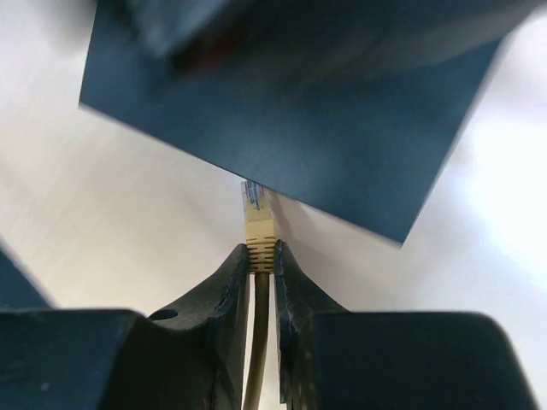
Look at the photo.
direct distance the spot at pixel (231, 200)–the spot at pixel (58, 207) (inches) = 4
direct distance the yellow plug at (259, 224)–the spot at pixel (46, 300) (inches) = 7
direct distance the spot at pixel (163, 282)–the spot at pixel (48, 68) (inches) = 5
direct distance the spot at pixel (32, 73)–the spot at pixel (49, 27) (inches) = 1
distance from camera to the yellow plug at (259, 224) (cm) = 14
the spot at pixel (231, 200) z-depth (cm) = 17
